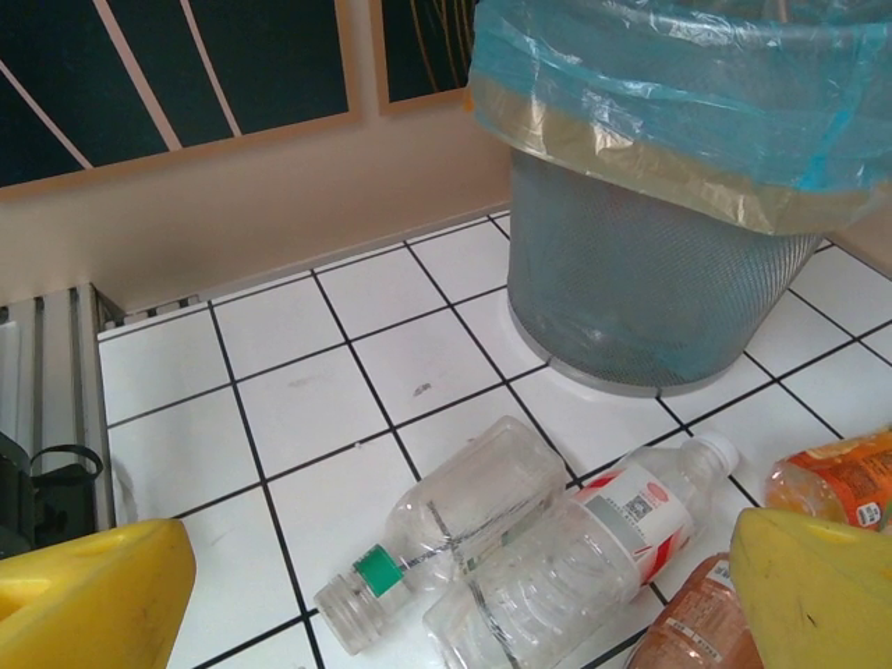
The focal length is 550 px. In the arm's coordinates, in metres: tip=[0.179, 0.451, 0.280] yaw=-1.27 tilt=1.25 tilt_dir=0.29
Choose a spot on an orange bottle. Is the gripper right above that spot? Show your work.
Orange bottle: pixel (836, 481)
Going straight down, the gripper lands: below the picture
Offset right in the picture ≈ 0.230 m
Offset up in the picture ≈ 0.126 m
Picture right, in the arm's axes = (cos(yaw), sin(yaw)) = (cos(-1.27), sin(-1.27)) = (0.296, -0.955)
Picture up, in the arm's axes = (-sin(yaw), cos(yaw)) = (0.955, 0.296)
Move = offset right * picture right + offset up * picture up = 0.230 * (0.296, -0.955) + 0.126 * (0.955, 0.296) = (0.188, -0.182) m
Target = tip + move = (0.179, 0.451) + (0.188, -0.182) = (0.367, 0.269) m
Distance to move = sqrt(0.188^2 + (-0.182)^2) = 0.262 m
Lined up (within 0.02 m)? 0.262 >= 0.02, so no
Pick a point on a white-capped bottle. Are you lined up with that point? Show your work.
White-capped bottle: pixel (593, 551)
Going straight down, the gripper lands: below the picture
Offset right in the picture ≈ 0.079 m
Offset up in the picture ≈ 0.090 m
Picture right, in the arm's axes = (cos(yaw), sin(yaw)) = (cos(-1.27), sin(-1.27)) = (0.296, -0.955)
Picture up, in the arm's axes = (-sin(yaw), cos(yaw)) = (0.955, 0.296)
Move = offset right * picture right + offset up * picture up = 0.079 * (0.296, -0.955) + 0.090 * (0.955, 0.296) = (0.109, -0.049) m
Target = tip + move = (0.179, 0.451) + (0.109, -0.049) = (0.288, 0.402) m
Distance to move = sqrt(0.109^2 + (-0.049)^2) = 0.120 m
Lined up (within 0.02 m)? 0.120 >= 0.02, so no
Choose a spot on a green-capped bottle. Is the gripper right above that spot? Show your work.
Green-capped bottle: pixel (446, 530)
Going straight down, the gripper lands: below the picture
Offset right in the picture ≈ -0.001 m
Offset up in the picture ≈ 0.107 m
Picture right, in the arm's axes = (cos(yaw), sin(yaw)) = (cos(-1.27), sin(-1.27)) = (0.296, -0.955)
Picture up, in the arm's axes = (-sin(yaw), cos(yaw)) = (0.955, 0.296)
Move = offset right * picture right + offset up * picture up = -0.001 * (0.296, -0.955) + 0.107 * (0.955, 0.296) = (0.102, 0.033) m
Target = tip + move = (0.179, 0.451) + (0.102, 0.033) = (0.281, 0.484) m
Distance to move = sqrt(0.102^2 + 0.033^2) = 0.107 m
Lined up (within 0.02 m)? 0.107 >= 0.02, so no
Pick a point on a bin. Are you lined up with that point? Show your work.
Bin: pixel (634, 286)
Going straight down, the gripper lands: below the picture
Offset right in the picture ≈ 0.117 m
Offset up in the picture ≈ 0.222 m
Picture right, in the arm's axes = (cos(yaw), sin(yaw)) = (cos(-1.27), sin(-1.27)) = (0.296, -0.955)
Picture up, in the arm's axes = (-sin(yaw), cos(yaw)) = (0.955, 0.296)
Move = offset right * picture right + offset up * picture up = 0.117 * (0.296, -0.955) + 0.222 * (0.955, 0.296) = (0.247, -0.046) m
Target = tip + move = (0.179, 0.451) + (0.247, -0.046) = (0.426, 0.405) m
Distance to move = sqrt(0.247^2 + (-0.046)^2) = 0.251 m
Lined up (within 0.02 m)? 0.251 >= 0.02, so no
